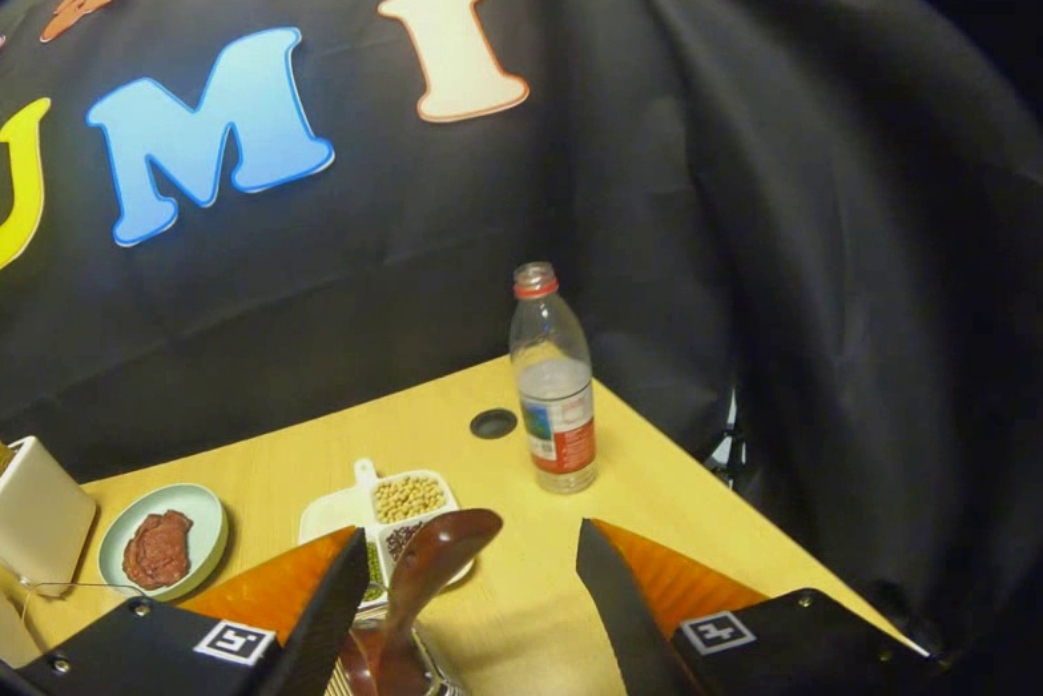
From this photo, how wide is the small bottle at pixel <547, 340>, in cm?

5.5 centimeters

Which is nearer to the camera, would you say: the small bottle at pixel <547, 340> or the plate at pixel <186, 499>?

the small bottle

